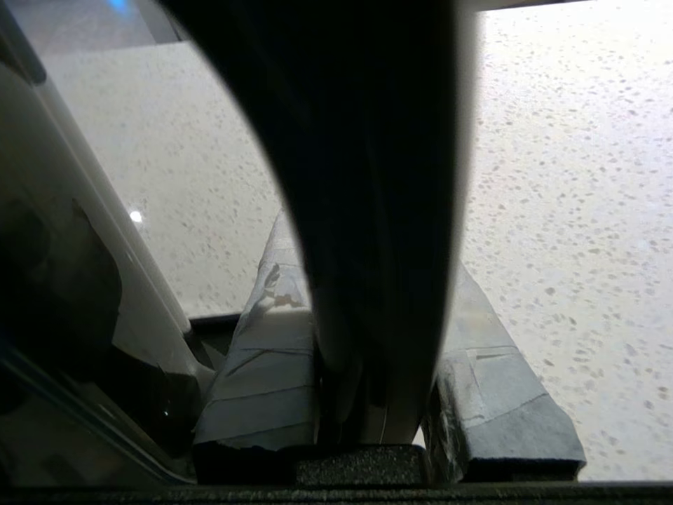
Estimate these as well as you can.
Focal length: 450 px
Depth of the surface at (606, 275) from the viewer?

about 228 mm

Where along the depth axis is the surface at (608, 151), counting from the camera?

about 265 mm

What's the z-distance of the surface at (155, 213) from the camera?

about 269 mm

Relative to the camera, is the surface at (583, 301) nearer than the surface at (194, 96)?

yes

